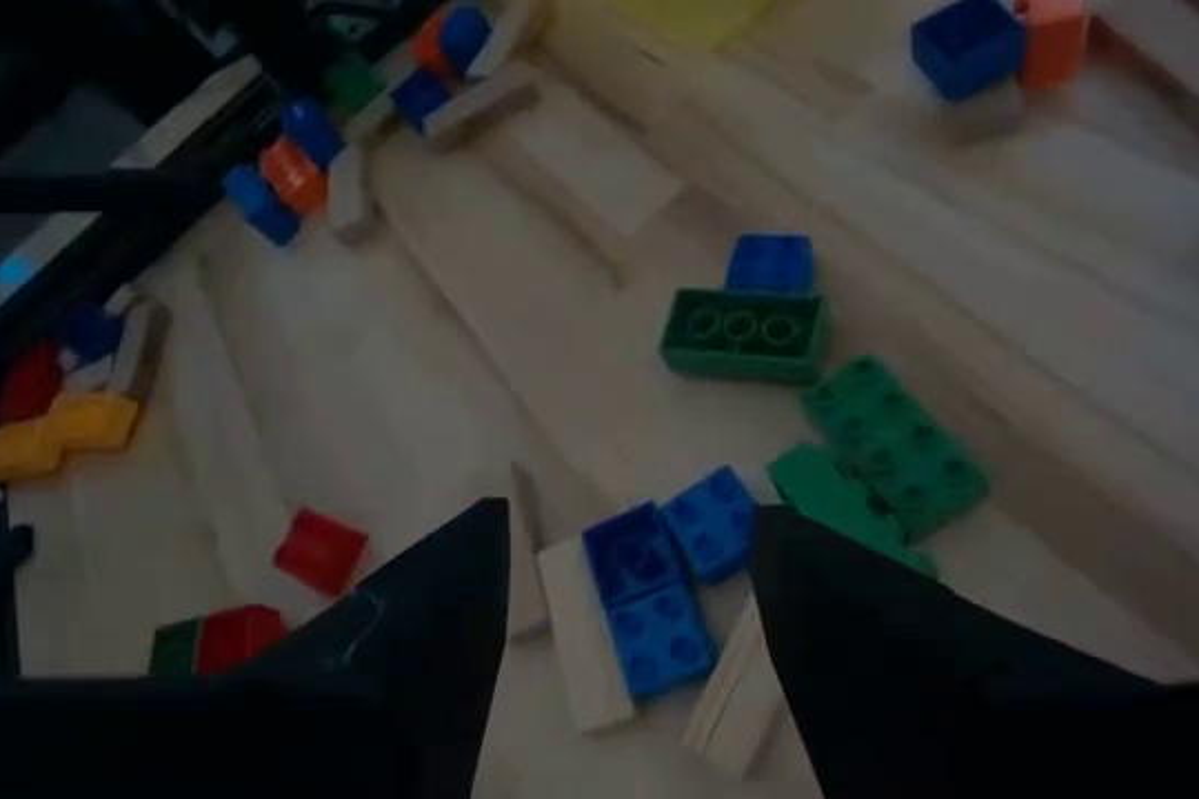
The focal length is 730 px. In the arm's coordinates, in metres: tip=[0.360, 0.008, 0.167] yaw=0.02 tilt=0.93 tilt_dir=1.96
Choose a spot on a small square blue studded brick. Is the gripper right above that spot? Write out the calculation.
Small square blue studded brick: pixel (709, 511)
Going straight down, the gripper lands at: (826, 672)
Offset right in the picture ≈ -0.031 m
Offset up in the picture ≈ 0.057 m
Picture right, in the arm's axes = (cos(yaw), sin(yaw)) = (cos(0.02), sin(0.02)) = (1.000, 0.020)
Picture up, in the arm's axes = (-sin(yaw), cos(yaw)) = (-0.020, 1.000)
Move = offset right × picture right + offset up × picture up = -0.031 × (1.000, 0.020) + 0.057 × (-0.020, 1.000) = (-0.032, 0.056) m
Target = tip + move = (0.360, 0.008) + (-0.032, 0.056) = (0.328, 0.064) m
Length of the move = √((-0.032)² + 0.056²) = 0.064 m
Lined up (within 0.02 m)? 0.064 ≥ 0.02, so no
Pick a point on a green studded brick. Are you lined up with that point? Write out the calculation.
Green studded brick: pixel (738, 336)
Going straight down, the gripper lands at: (826, 672)
Offset right in the picture ≈ -0.013 m
Offset up in the picture ≈ 0.133 m
Picture right, in the arm's axes = (cos(yaw), sin(yaw)) = (cos(0.02), sin(0.02)) = (1.000, 0.020)
Picture up, in the arm's axes = (-sin(yaw), cos(yaw)) = (-0.020, 1.000)
Move = offset right × picture right + offset up × picture up = -0.013 × (1.000, 0.020) + 0.133 × (-0.020, 1.000) = (-0.016, 0.133) m
Target = tip + move = (0.360, 0.008) + (-0.016, 0.133) = (0.344, 0.141) m
Length of the move = √((-0.016)² + 0.133²) = 0.134 m
Lined up (within 0.02 m)? 0.134 ≥ 0.02, so no
